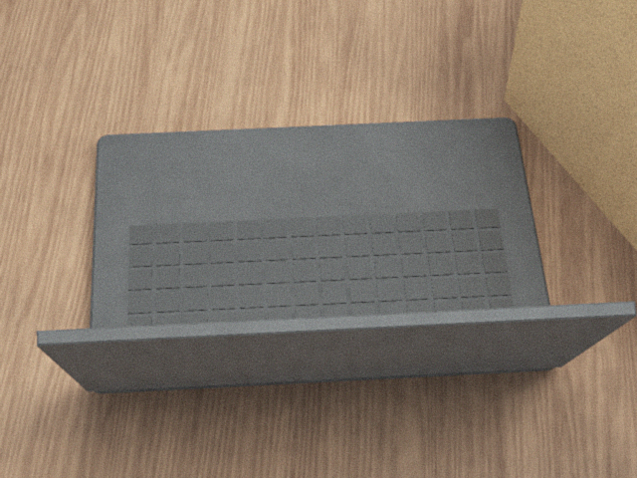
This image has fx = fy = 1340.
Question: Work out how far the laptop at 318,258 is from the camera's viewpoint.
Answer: Approx. 941 millimeters.

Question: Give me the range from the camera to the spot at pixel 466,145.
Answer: Approx. 999 millimeters.

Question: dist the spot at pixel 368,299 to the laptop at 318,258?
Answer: Approx. 49 millimeters.

